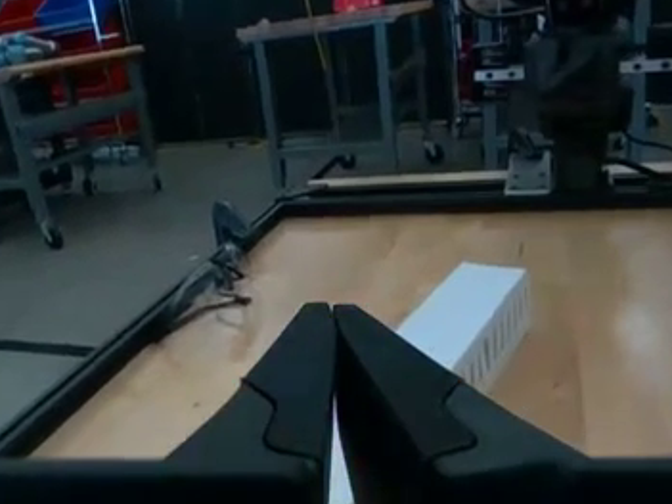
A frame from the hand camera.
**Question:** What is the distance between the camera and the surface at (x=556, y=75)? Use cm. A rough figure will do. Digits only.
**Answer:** 54

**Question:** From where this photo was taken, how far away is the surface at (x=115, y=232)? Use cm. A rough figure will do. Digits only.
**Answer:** 335

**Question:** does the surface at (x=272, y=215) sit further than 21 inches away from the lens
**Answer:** yep

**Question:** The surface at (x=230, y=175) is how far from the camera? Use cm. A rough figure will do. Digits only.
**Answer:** 411

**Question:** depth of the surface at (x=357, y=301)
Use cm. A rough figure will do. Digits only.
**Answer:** 58

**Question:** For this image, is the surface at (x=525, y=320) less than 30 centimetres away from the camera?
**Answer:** nope

